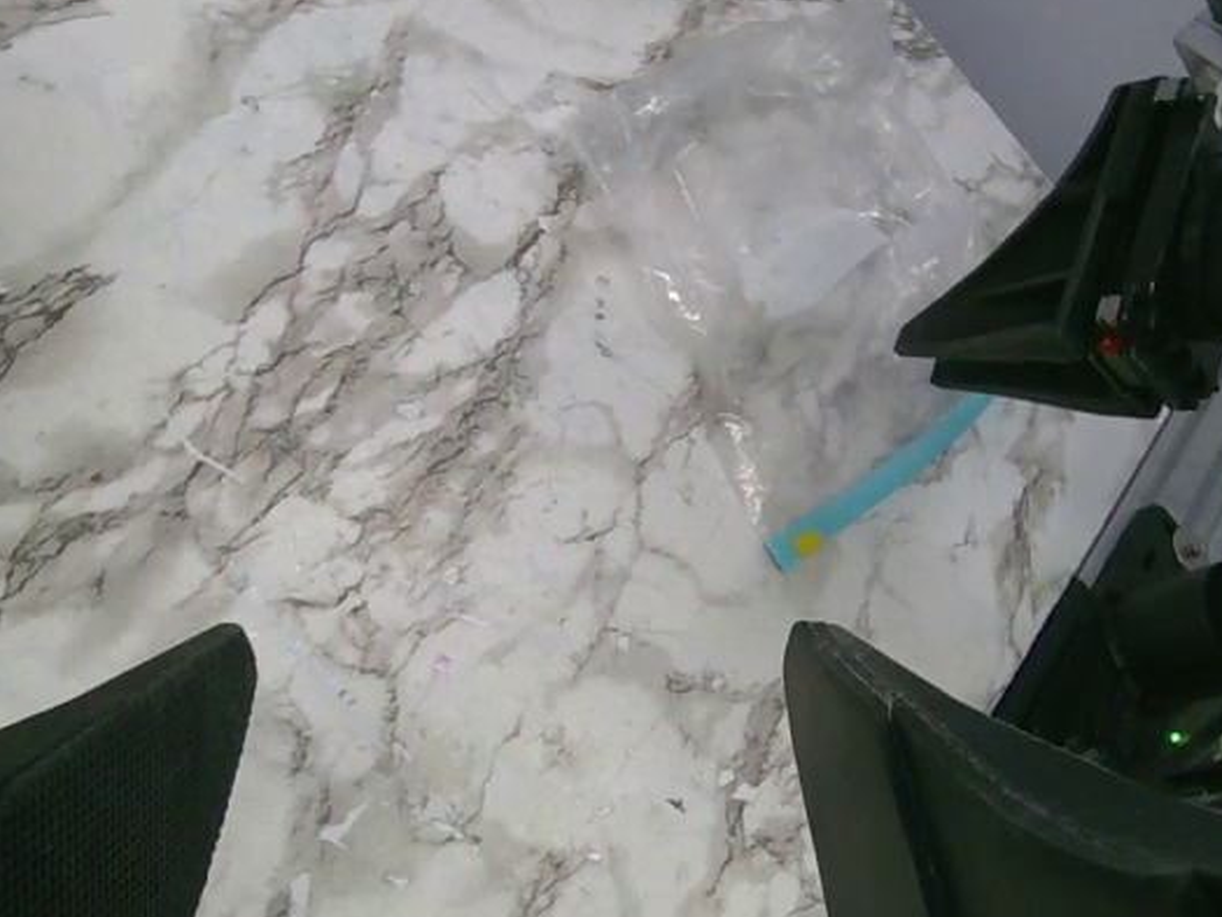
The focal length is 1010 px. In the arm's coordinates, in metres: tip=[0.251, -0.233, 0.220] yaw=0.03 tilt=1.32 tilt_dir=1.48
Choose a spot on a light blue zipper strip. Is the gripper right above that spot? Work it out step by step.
Light blue zipper strip: at (910, 460)
Where the gripper would land: (255, 820)
Gap right in the picture: about 0.298 m
Gap up in the picture: about 0.188 m
Picture right, in the arm's axes = (cos(yaw), sin(yaw)) = (cos(0.03), sin(0.03)) = (1.000, 0.030)
Picture up, in the arm's axes = (-sin(yaw), cos(yaw)) = (-0.030, 1.000)
Move = gap right * picture right + gap up * picture up = 0.298 * (1.000, 0.030) + 0.188 * (-0.030, 1.000) = (0.292, 0.197) m
Goal = tip + move = (0.251, -0.233) + (0.292, 0.197) = (0.543, -0.036) m
Distance to move = sqrt(0.292^2 + 0.197^2) = 0.352 m
Lined up (within 0.02 m)? 0.352 >= 0.02, so no
